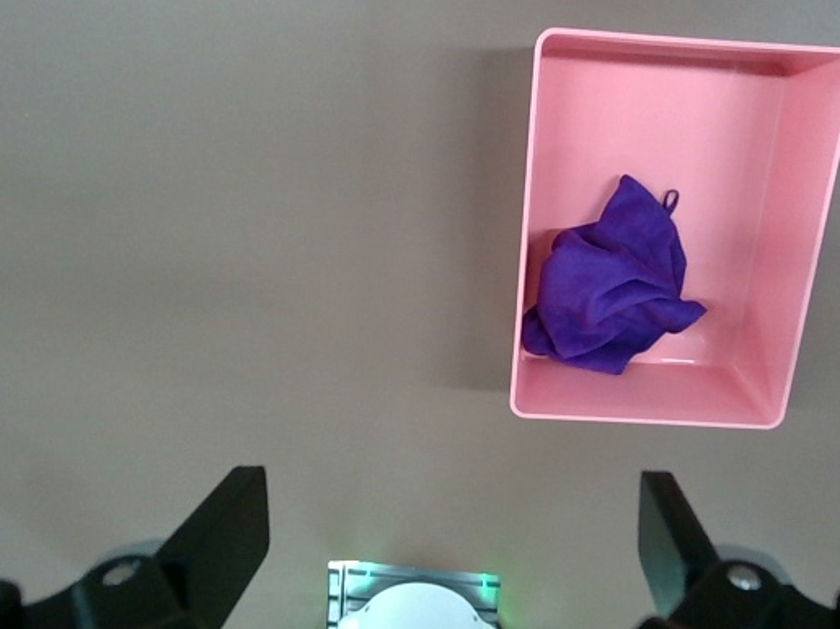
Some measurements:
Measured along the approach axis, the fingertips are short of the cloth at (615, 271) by 39 centimeters.
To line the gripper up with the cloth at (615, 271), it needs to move 11 centimeters to the right.
